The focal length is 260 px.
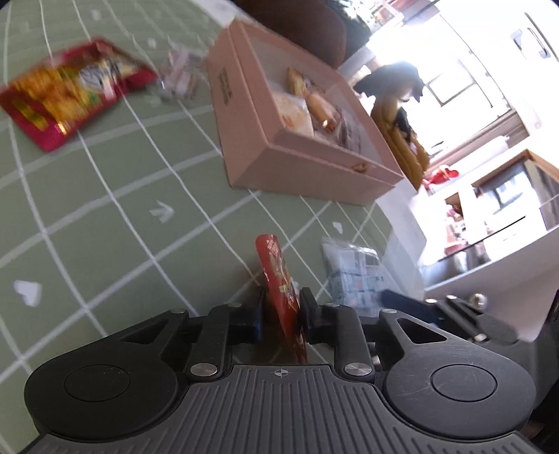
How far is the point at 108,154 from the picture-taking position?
0.465 feet

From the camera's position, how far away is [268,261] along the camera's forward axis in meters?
0.129

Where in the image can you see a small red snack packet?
(280, 276)

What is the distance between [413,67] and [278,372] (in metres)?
2.026

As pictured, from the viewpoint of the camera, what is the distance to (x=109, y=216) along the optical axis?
129mm

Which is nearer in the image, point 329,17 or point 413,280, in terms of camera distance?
point 413,280

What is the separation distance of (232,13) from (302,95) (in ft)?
1.008

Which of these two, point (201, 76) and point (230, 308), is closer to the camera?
point (230, 308)

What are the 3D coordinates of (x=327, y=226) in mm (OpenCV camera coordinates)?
(46, -5, 253)

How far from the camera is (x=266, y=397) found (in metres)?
0.051

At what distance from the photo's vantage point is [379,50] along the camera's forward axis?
1.680 m

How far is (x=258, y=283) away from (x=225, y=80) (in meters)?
0.183

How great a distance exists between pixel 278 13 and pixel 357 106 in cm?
78.0

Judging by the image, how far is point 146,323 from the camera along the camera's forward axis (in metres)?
0.080

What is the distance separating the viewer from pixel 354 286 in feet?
0.720

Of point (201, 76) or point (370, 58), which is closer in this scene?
point (201, 76)

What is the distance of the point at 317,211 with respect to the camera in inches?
9.99

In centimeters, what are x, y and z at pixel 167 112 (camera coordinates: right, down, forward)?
(-9.4, -9.9, 18.8)
